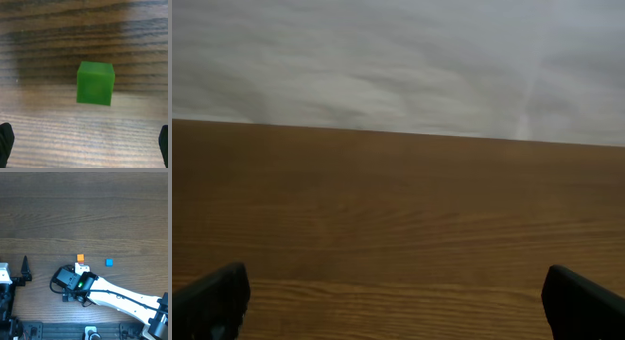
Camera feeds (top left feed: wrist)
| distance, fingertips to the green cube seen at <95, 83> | 0.033 metres |
